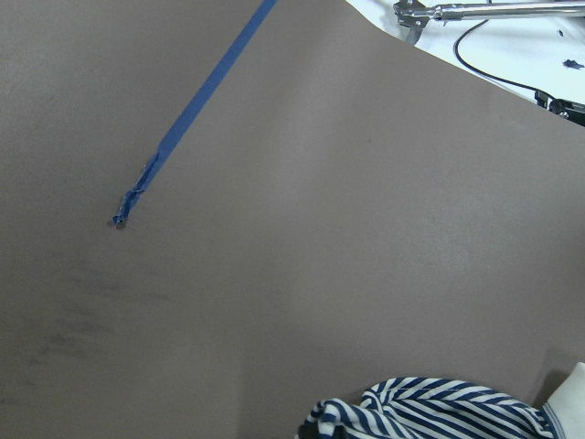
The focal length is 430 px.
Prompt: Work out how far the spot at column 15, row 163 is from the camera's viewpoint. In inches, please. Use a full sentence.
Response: From where the picture was taken, the spot at column 15, row 163 is about 10.0 in away.

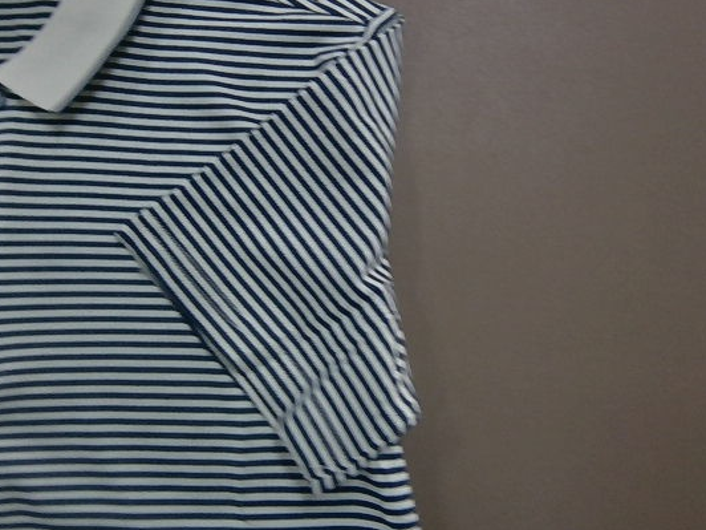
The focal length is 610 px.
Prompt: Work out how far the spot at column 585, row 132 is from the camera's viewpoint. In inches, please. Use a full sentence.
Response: From where the picture was taken, the spot at column 585, row 132 is about 12.9 in away.

